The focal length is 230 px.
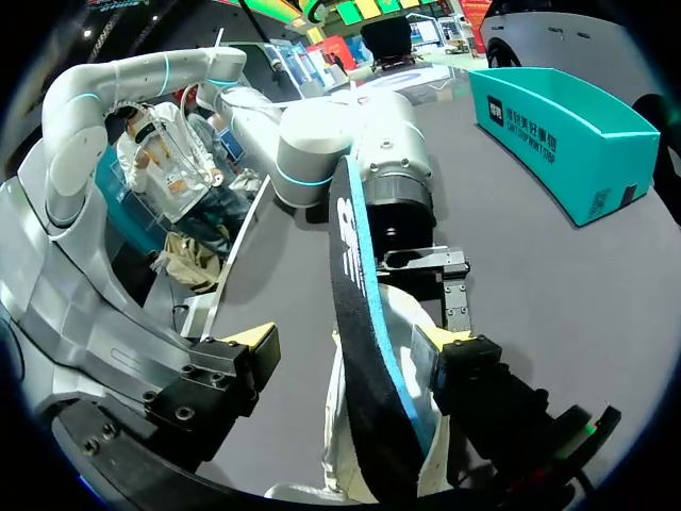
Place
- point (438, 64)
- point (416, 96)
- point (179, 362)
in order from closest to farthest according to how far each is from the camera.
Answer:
1. point (179, 362)
2. point (416, 96)
3. point (438, 64)

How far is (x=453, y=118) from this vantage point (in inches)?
19.13

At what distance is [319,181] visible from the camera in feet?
1.063

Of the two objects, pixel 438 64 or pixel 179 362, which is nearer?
pixel 179 362

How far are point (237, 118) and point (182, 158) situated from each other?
908 mm

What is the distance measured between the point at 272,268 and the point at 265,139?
225 millimetres

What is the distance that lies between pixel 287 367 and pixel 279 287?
0.444 feet

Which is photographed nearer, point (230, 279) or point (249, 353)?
point (249, 353)

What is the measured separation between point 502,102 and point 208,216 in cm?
139.9

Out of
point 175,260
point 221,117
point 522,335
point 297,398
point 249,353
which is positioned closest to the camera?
point 249,353

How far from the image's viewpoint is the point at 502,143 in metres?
0.339

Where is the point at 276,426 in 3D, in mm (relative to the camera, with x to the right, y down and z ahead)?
(-83, 216, 196)

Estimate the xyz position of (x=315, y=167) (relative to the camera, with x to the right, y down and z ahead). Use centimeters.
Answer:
(-4.1, -10.6, 29.4)

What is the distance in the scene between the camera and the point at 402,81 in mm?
4027

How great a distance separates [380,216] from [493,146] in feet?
1.240

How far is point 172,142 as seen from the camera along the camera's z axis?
2.775ft

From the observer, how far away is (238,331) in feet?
1.052

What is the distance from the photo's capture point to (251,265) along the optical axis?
0.419 metres

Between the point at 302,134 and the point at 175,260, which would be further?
the point at 175,260

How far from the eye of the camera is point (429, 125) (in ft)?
1.666

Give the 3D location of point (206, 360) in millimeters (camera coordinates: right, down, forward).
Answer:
(-51, 42, 64)

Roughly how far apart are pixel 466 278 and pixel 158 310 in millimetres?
1112

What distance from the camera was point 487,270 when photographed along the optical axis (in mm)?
221
